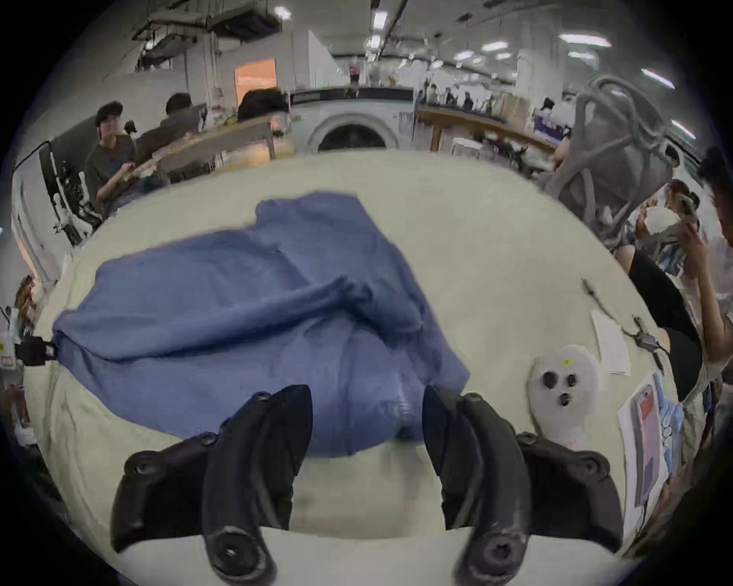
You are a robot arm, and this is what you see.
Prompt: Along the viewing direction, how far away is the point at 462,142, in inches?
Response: 64.6 inches

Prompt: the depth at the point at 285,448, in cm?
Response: 6.9 centimetres

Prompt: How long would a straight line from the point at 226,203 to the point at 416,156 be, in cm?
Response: 59.1 centimetres

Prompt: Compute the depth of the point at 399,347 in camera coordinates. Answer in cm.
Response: 16.3 centimetres

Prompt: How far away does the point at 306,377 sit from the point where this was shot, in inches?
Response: 5.5 inches

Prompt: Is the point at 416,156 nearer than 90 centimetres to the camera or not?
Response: Yes

